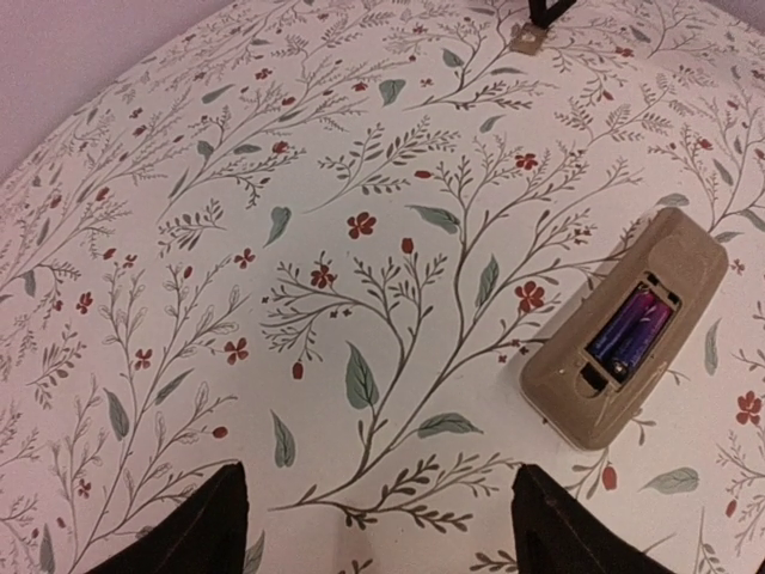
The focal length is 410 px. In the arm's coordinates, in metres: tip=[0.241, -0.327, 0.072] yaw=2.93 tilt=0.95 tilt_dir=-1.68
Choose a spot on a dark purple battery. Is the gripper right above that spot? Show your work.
Dark purple battery: at (634, 349)
Spot straight below the gripper: (404, 486)
Error right in the picture ≈ 0.096 m
Error up in the picture ≈ 0.043 m
Picture right, in the arm's axes = (cos(yaw), sin(yaw)) = (cos(2.93), sin(2.93)) = (-0.978, 0.210)
Picture up, in the arm's axes = (-sin(yaw), cos(yaw)) = (-0.210, -0.978)
Move = error right × picture right + error up × picture up = 0.096 × (-0.978, 0.210) + 0.043 × (-0.210, -0.978) = (-0.103, -0.022) m
Target = tip + move = (0.241, -0.327) + (-0.103, -0.022) = (0.138, -0.349) m
Distance to move = √((-0.103)² + (-0.022)²) = 0.105 m
Lined up (within 0.02 m)? 0.105 ≥ 0.02, so no
